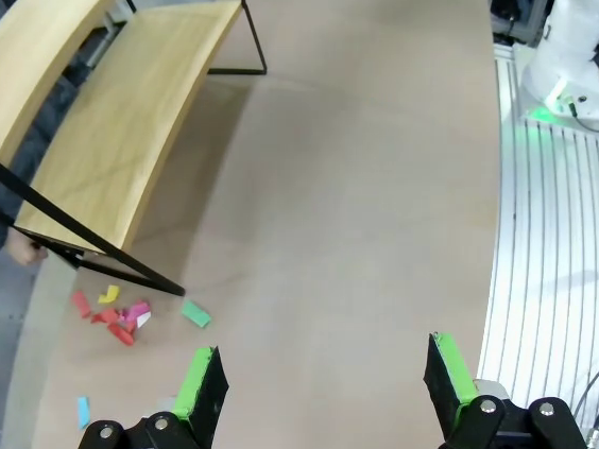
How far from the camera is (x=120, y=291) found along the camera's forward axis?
0.523 metres

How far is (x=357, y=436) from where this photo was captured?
403 mm

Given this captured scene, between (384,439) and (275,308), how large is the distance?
8.42 inches

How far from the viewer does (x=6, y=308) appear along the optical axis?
61.58 inches

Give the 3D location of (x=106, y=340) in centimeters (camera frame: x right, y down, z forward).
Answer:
(-28.1, 16.7, 49.6)

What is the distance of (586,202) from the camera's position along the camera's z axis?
0.608 meters

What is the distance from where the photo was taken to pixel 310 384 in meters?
0.437

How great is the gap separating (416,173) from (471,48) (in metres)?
0.310

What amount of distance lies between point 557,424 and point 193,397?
10.5 cm

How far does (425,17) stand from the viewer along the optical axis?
0.661 m

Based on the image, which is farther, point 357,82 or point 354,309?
point 357,82

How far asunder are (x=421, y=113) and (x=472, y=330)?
0.335 m

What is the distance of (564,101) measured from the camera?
0.652 metres

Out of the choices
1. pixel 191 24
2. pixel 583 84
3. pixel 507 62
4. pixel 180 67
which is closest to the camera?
pixel 180 67

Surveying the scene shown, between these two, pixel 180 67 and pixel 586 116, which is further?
pixel 586 116

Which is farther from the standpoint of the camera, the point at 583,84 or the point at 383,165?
the point at 583,84

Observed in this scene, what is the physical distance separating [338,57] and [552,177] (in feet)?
1.553

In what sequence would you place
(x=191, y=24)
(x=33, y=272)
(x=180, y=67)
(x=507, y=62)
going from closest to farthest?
(x=180, y=67), (x=191, y=24), (x=507, y=62), (x=33, y=272)

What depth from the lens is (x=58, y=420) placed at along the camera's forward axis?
0.452 m

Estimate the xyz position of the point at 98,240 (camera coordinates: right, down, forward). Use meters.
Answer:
(-0.186, 0.014, 0.323)

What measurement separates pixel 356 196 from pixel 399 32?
365 millimetres

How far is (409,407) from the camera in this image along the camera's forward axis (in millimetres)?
409

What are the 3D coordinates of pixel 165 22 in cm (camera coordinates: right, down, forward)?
(-20.4, -30.9, 50.9)
